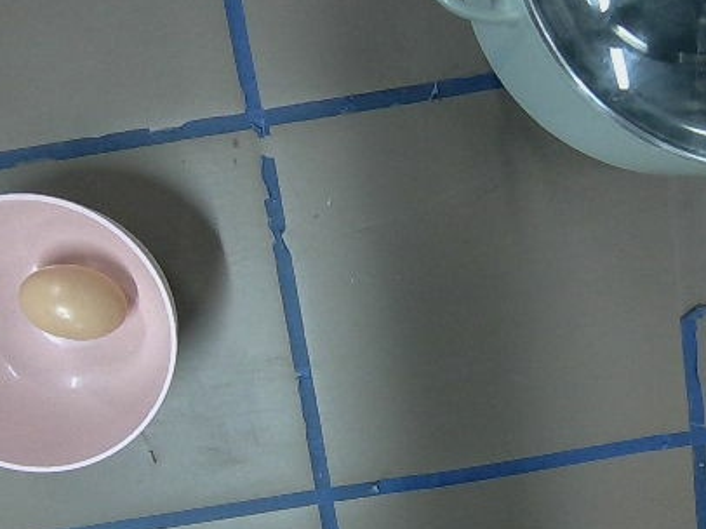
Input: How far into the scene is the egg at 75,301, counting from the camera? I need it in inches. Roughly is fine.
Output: 18 inches
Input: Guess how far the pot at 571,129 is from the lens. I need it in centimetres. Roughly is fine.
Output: 38 centimetres
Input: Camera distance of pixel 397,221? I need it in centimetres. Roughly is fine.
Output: 48 centimetres
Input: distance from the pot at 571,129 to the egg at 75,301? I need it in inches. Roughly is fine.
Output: 11 inches
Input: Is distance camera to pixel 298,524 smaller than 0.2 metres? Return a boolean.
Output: false
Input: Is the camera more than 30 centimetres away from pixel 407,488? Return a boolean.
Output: true
